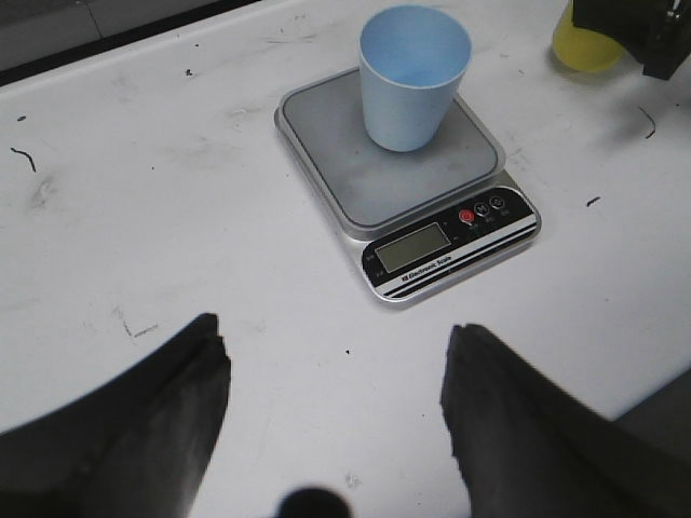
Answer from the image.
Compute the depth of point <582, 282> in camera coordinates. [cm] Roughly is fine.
41 centimeters.
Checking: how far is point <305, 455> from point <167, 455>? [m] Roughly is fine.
0.28 meters.
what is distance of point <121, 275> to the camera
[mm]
395 millimeters.
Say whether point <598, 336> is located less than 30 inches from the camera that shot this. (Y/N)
Y.
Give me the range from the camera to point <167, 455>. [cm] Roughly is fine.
9 centimeters.
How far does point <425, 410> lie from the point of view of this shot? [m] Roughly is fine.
0.36 meters.
